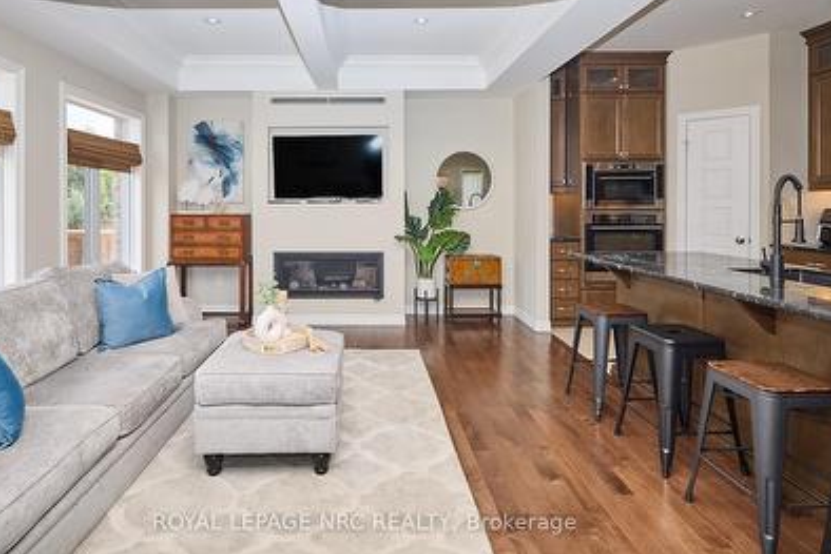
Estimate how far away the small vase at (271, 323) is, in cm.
302.3
